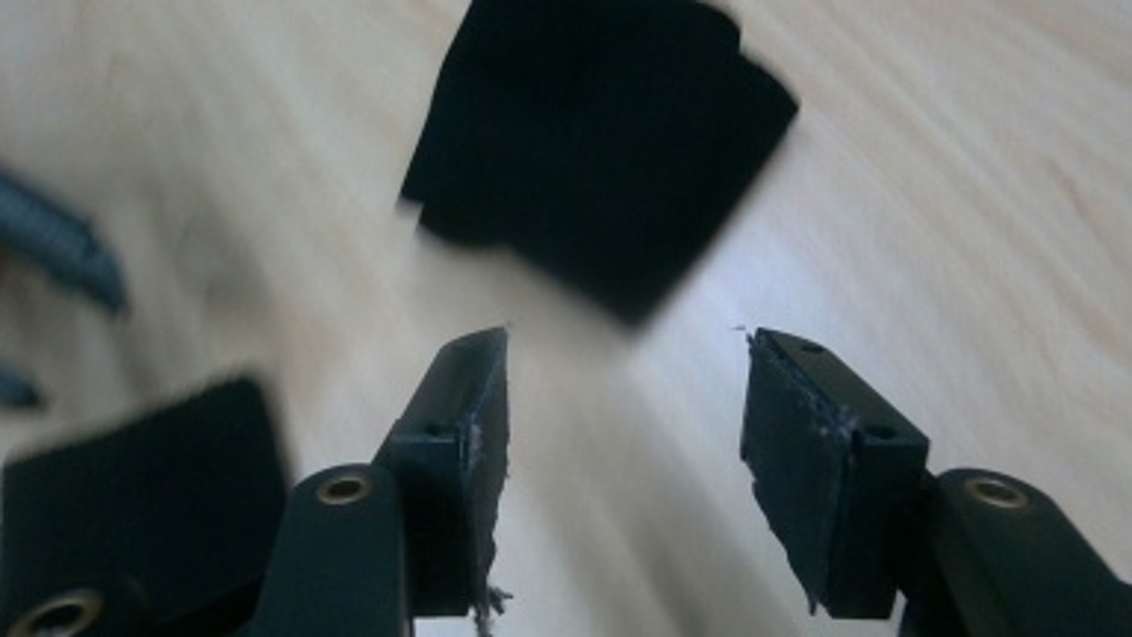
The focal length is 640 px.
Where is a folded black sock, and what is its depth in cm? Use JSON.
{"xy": [605, 140], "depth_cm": 17.8}
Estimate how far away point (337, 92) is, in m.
0.23
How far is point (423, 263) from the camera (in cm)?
19.2
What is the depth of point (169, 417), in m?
0.18
